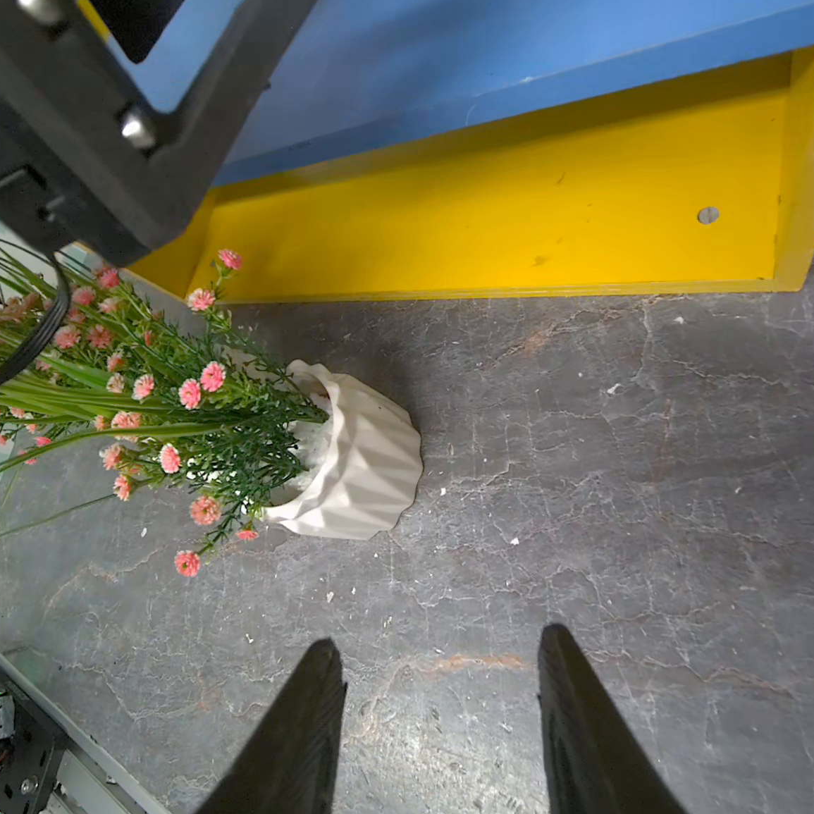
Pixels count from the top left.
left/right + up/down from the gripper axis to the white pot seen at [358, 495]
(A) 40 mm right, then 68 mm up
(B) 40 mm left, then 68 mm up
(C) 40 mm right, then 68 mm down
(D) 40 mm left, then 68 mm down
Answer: (D)
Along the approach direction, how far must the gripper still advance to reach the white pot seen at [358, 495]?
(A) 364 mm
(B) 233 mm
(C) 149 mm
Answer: (C)
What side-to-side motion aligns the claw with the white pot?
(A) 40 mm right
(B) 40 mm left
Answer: (B)
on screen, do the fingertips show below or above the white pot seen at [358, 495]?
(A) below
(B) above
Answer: (A)
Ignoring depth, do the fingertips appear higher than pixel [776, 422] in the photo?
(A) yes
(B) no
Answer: (B)
